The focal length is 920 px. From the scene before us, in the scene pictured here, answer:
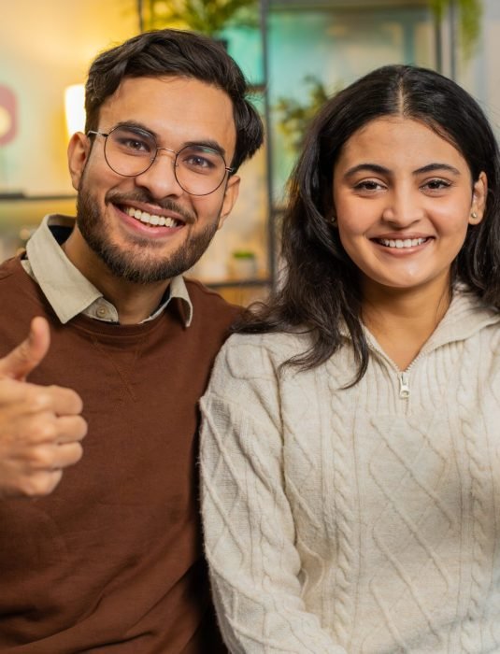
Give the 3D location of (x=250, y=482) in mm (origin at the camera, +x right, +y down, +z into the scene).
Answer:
(2, 274, 1611)

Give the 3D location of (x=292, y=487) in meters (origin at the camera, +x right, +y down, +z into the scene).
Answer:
(0.08, 0.28, 1.61)

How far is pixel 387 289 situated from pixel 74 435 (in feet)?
2.61

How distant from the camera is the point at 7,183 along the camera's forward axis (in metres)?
4.35

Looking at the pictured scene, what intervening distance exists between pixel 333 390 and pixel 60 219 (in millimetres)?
654

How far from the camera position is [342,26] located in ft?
15.6

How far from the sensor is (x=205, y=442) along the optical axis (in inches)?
65.2

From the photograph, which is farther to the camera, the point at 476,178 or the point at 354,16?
the point at 354,16

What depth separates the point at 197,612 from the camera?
5.49 ft

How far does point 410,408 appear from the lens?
5.29ft

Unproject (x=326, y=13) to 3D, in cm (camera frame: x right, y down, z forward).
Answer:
(40, -162, 473)

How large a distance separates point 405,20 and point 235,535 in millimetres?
3783

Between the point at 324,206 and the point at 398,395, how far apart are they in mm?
411

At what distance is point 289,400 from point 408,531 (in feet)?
1.00

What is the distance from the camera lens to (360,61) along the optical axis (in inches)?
187

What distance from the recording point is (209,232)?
1.72 meters

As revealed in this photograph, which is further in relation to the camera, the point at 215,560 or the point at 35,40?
the point at 35,40

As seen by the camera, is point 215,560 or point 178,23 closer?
point 215,560

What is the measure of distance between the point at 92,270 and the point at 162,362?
213 mm

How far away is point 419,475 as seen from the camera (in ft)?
5.16

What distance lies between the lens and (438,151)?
63.4 inches
